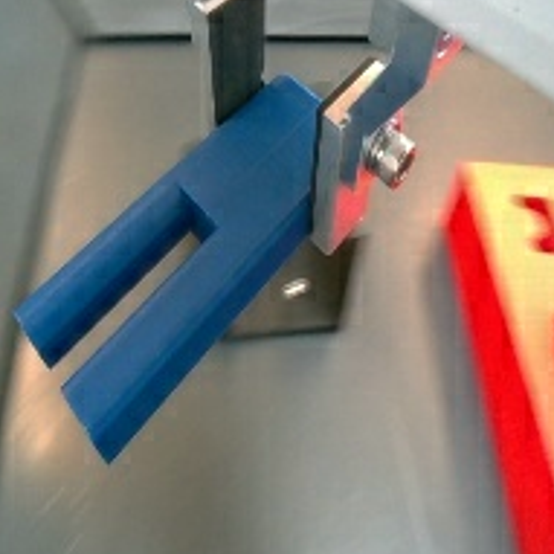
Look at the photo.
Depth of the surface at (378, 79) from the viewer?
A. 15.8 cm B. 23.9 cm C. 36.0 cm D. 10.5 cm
D
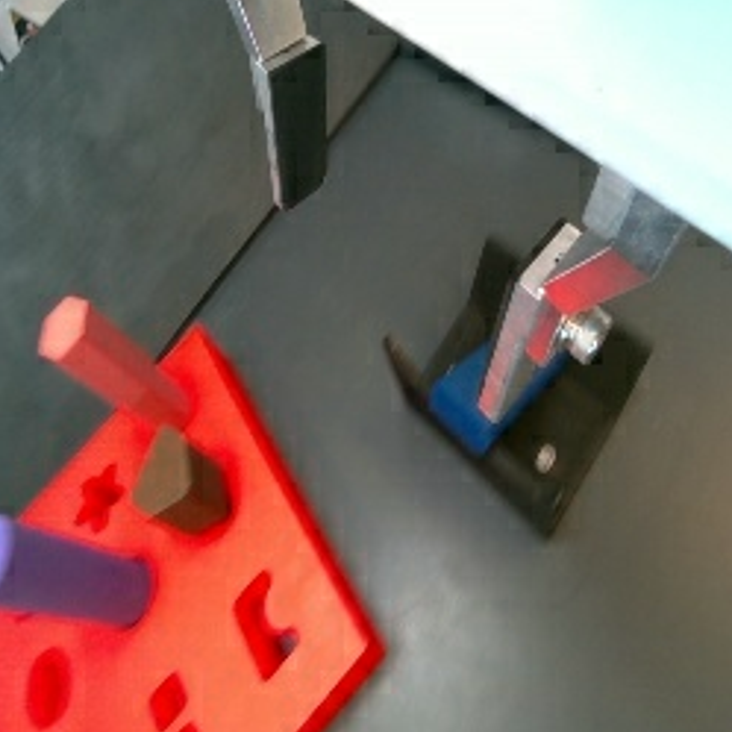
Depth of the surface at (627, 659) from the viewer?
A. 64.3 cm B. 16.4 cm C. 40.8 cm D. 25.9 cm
D
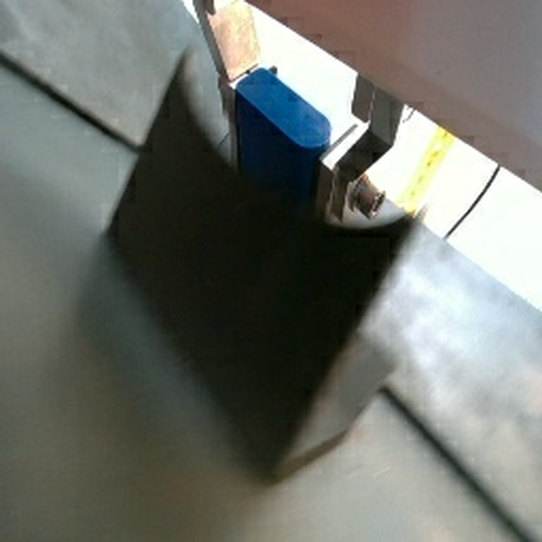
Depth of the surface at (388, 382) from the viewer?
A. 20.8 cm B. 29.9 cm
B
